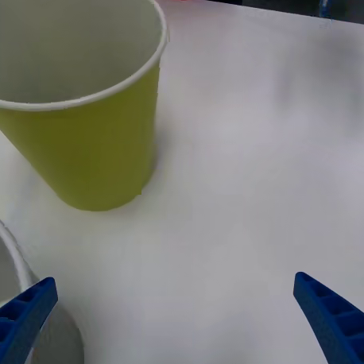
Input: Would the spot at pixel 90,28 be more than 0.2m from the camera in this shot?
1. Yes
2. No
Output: 1. Yes
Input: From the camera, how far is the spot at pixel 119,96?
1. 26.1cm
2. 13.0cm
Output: 1. 26.1cm
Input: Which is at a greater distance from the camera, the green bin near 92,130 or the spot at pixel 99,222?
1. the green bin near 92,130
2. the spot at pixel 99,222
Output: 2. the spot at pixel 99,222
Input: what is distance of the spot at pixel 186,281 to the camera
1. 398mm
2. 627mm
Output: 1. 398mm
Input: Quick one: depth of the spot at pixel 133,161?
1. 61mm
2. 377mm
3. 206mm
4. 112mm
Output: 2. 377mm
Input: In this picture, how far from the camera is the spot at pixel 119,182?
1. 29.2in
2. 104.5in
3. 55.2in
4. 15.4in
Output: 4. 15.4in
